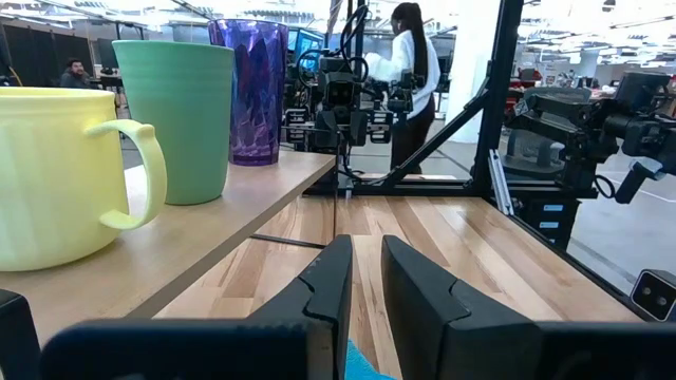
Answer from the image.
| measured depth of point column 21, row 44 | 394.2 cm |
| Distance (point column 631, row 27, point column 21, row 44) | 729.8 cm |
| point column 355, row 185 range from camera | 76.5 cm |
| distance between point column 358, row 319 and point column 196, row 232 | 21.2 cm |
| point column 358, row 319 range from camera | 36.8 cm |
